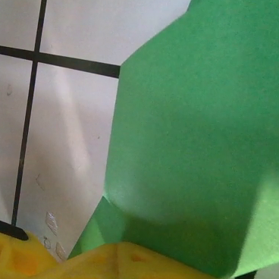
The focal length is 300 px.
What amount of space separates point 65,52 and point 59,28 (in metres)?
0.010

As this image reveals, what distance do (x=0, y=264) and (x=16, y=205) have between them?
42 millimetres

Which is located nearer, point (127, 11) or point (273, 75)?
point (273, 75)

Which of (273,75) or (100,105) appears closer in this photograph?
(273,75)

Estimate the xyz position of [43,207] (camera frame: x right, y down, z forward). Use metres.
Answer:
(-0.040, 0.029, 0.122)

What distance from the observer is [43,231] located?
0.400 feet

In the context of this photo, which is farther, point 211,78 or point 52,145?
point 52,145

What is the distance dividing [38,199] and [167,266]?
71mm

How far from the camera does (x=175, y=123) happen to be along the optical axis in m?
0.074

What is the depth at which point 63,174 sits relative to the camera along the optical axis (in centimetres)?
11.3

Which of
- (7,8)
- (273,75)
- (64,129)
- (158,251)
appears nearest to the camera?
(273,75)

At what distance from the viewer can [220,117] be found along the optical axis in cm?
6.6

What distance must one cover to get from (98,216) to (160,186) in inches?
1.14

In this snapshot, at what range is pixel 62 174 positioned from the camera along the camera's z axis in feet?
0.372

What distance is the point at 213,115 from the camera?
6.7 cm

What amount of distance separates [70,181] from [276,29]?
82 mm

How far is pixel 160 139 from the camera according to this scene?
0.257 ft

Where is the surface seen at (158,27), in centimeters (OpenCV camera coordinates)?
(0.5, -3.2, 8.6)

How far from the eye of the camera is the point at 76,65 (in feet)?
0.353

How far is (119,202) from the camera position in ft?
0.294

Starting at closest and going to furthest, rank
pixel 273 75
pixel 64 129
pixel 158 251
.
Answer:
pixel 273 75 < pixel 158 251 < pixel 64 129

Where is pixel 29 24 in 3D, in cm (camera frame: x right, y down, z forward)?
(-4.7, -4.9, 12.5)
